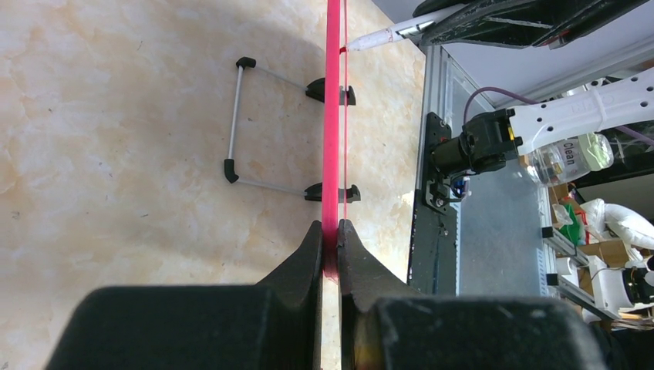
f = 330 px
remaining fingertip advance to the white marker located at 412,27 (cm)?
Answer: About 12.1 centimeters along the axis.
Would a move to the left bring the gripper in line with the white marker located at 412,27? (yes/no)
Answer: No.
